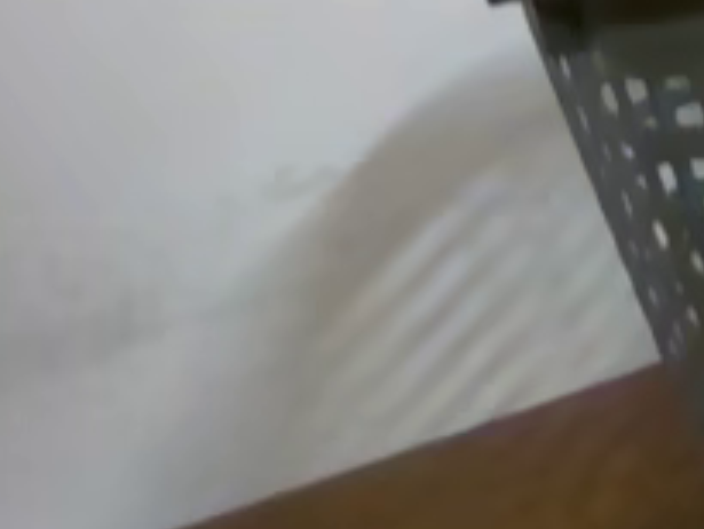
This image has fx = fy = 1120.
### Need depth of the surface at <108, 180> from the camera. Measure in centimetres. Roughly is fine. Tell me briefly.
That's 63 centimetres.

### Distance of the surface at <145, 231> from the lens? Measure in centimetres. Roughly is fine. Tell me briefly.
Close to 64 centimetres.

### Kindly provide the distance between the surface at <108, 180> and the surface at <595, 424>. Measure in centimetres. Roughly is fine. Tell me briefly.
roughly 29 centimetres

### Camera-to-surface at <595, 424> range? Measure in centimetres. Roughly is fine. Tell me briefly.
The camera is 62 centimetres from the surface at <595, 424>.

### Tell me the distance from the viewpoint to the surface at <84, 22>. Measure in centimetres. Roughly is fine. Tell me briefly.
60 centimetres from the camera.

